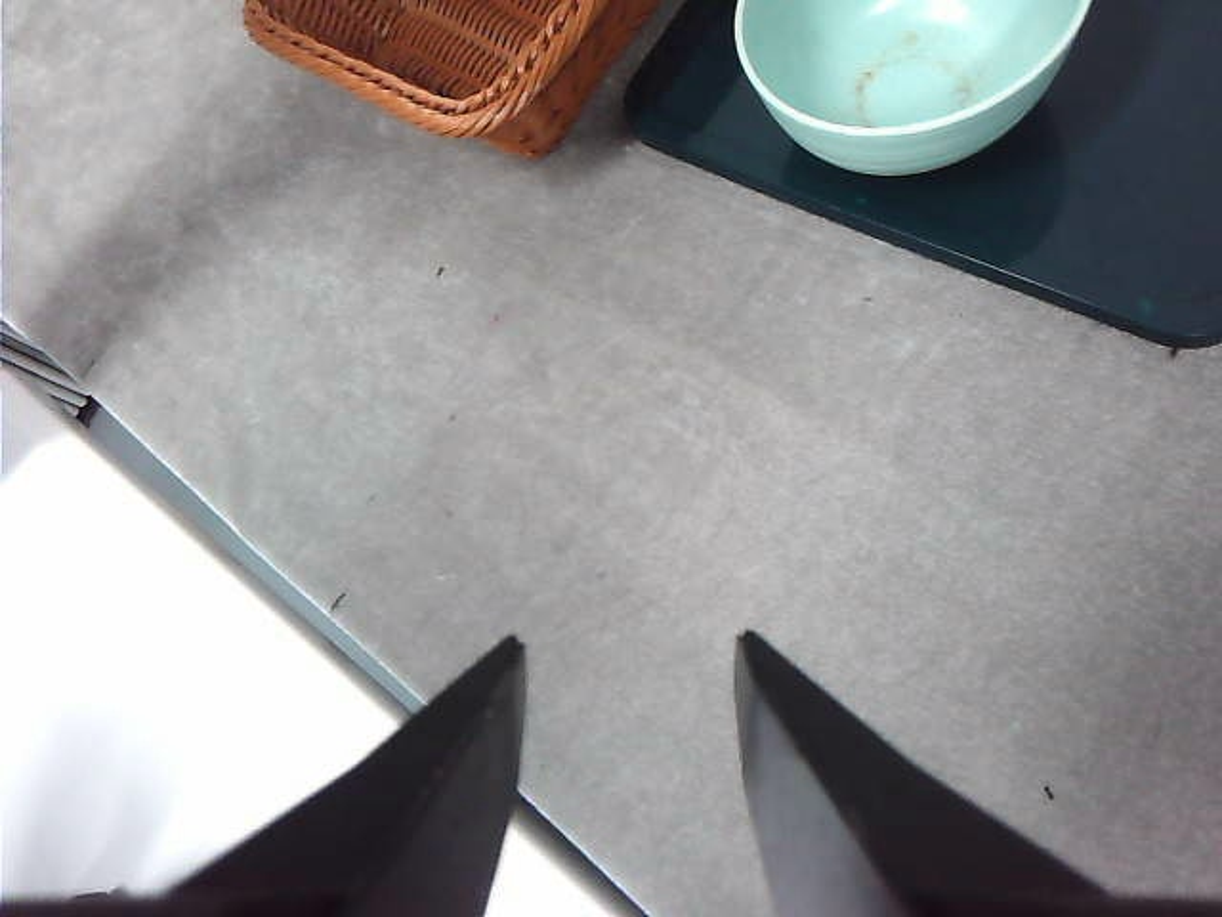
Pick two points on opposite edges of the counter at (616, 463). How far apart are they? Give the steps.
Real span ≈ 34.5 cm
Endpoints: (616, 71), (616, 877)
Span in the image = 877 - 71 = 806 px
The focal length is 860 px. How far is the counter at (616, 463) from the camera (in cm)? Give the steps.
Depth = focal length × real span / span in the image = 860 × 34.5 / 806 = 36.8 cm
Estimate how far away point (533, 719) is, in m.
0.321
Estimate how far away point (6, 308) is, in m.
0.505
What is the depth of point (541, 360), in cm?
37.1
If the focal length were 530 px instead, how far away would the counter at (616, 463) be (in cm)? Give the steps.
Depth = focal length × real span / span in the image = 530 × 34.5 / 806 = 22.7 cm
